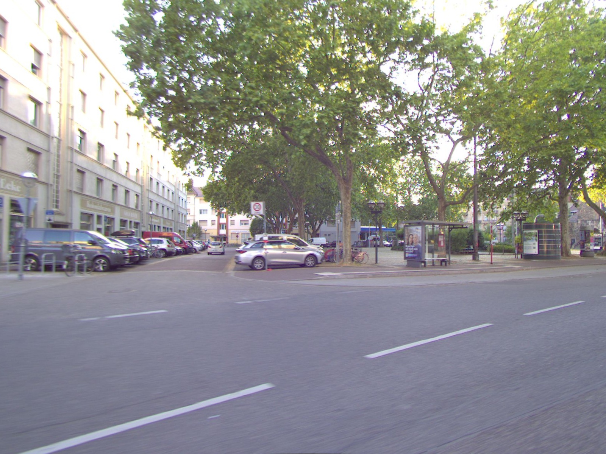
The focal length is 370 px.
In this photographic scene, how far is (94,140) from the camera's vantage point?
3231 centimetres

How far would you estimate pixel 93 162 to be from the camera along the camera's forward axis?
106 feet

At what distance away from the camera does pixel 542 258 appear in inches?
1021

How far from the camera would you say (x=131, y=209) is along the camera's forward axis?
43111 mm

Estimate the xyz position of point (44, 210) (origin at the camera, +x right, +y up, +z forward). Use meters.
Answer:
(-16.29, 1.01, 23.94)

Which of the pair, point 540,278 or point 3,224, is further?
point 3,224

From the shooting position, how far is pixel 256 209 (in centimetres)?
1789

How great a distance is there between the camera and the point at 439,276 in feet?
45.8

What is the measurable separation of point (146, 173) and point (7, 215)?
29.9 m

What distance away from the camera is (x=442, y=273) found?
605 inches

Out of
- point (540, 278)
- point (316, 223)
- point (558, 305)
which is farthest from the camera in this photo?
point (316, 223)

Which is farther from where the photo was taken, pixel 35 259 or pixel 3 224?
pixel 3 224

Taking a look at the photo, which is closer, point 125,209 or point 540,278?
point 540,278

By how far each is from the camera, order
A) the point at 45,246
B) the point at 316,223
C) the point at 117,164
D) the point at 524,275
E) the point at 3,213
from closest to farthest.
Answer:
1. the point at 524,275
2. the point at 45,246
3. the point at 3,213
4. the point at 117,164
5. the point at 316,223

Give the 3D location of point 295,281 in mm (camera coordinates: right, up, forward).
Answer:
(-209, -1647, 11628)

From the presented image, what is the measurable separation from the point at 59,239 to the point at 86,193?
48.8 ft

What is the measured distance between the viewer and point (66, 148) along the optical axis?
27.5m

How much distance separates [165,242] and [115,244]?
15.0m

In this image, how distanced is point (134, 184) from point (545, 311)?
147ft

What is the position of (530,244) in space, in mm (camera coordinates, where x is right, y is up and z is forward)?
(17032, -1301, 27476)

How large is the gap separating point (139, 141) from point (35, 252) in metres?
31.5

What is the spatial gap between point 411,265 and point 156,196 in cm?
4665

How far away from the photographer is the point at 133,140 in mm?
43687
